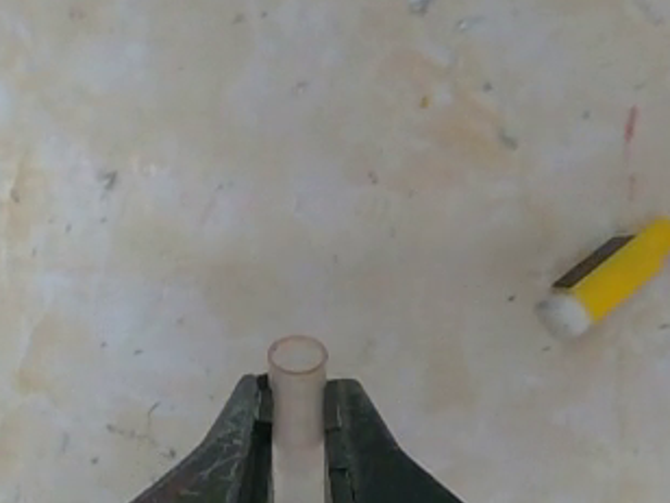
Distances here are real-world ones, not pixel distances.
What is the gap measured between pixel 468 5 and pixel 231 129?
0.228ft

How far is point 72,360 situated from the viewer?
202 mm

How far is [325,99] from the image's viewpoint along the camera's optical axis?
0.702 feet

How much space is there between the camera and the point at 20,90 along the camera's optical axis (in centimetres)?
19.9

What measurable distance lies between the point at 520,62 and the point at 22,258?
135mm

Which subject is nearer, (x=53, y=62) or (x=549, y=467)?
(x=53, y=62)

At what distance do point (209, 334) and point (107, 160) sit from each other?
4.8 centimetres

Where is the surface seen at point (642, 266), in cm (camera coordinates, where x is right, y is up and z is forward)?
(7.9, -0.4, 21.9)

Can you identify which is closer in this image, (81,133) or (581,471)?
(81,133)

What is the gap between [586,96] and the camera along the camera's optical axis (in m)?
0.23

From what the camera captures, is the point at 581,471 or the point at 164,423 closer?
the point at 164,423

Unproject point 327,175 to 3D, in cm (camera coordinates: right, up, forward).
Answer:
(-0.2, 1.9, 21.4)

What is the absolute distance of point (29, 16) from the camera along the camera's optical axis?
200 mm

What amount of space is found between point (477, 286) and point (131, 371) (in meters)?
0.09

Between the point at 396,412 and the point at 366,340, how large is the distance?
2.0 cm

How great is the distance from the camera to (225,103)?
8.23 inches

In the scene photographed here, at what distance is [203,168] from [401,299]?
5.9 cm

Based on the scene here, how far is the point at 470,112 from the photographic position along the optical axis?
222mm

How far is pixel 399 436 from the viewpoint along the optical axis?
0.716 feet

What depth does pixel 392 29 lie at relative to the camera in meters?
0.22

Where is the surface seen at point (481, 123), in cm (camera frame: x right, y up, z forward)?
(3.8, 3.3, 22.2)
